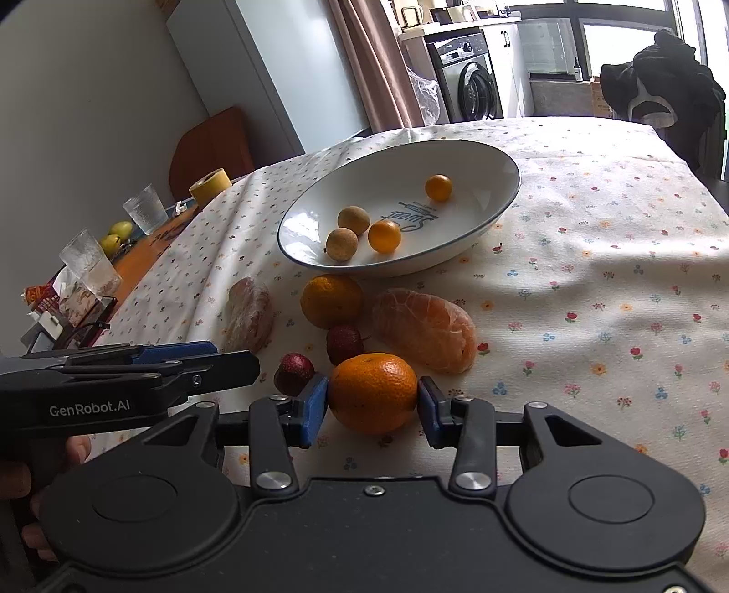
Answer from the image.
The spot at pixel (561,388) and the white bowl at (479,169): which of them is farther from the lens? white bowl at (479,169)
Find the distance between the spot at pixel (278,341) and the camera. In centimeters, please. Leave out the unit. 24.2
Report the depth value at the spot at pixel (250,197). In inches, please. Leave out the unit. 18.9
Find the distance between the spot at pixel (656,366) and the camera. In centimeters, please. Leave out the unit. 13.1
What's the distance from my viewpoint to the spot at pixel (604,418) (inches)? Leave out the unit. 5.0
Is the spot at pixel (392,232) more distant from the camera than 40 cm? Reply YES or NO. NO
